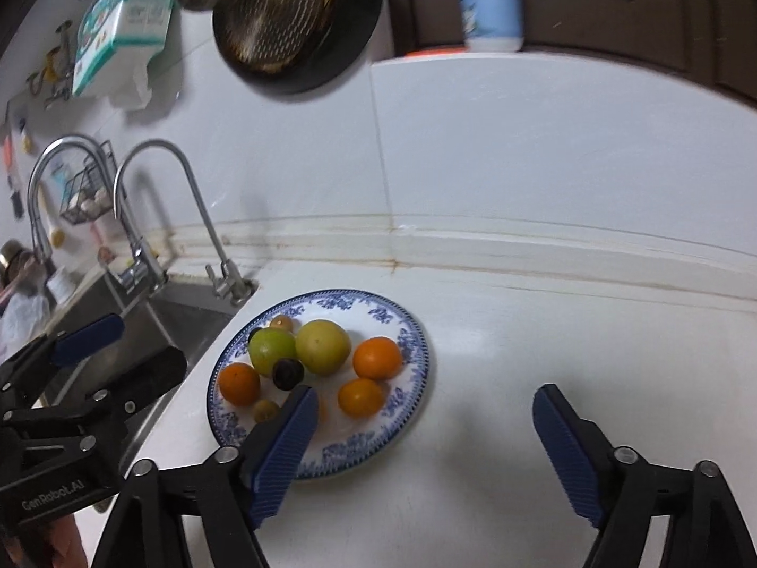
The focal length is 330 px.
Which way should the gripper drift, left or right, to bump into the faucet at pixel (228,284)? left
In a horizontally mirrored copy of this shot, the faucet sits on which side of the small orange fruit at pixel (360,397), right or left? right
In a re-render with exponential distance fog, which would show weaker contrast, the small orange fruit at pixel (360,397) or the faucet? the faucet
